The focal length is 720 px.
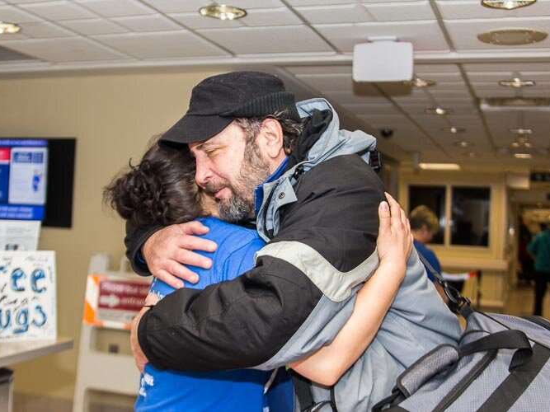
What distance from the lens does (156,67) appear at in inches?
198

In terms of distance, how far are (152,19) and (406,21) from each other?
1355mm

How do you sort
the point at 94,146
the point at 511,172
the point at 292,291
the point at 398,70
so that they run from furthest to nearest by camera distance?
the point at 511,172
the point at 94,146
the point at 398,70
the point at 292,291

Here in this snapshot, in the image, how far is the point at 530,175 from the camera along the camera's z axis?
43.5ft

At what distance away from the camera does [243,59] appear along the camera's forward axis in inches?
187

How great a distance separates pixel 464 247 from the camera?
13.6 metres

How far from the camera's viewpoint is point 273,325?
1089mm

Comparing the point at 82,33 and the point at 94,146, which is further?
the point at 94,146

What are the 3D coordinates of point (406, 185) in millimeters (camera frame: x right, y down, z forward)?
(2560, -394, 14023)

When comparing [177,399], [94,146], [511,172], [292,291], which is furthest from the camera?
[511,172]

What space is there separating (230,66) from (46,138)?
1.71 metres

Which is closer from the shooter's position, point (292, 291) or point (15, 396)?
point (292, 291)

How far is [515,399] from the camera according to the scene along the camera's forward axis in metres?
1.20

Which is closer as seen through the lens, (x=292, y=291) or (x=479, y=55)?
(x=292, y=291)

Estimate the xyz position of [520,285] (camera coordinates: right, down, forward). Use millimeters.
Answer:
(7081, 2293, 20745)

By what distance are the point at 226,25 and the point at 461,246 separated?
10.6m

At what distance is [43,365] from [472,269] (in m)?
9.04

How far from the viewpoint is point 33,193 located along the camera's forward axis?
5.57m

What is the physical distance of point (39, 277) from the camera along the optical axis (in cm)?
317

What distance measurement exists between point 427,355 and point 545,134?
7.27 meters

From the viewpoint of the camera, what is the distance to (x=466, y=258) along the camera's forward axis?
13.4 metres

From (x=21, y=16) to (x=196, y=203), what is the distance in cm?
282

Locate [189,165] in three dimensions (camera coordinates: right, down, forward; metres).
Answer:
(-0.19, -0.09, 1.61)
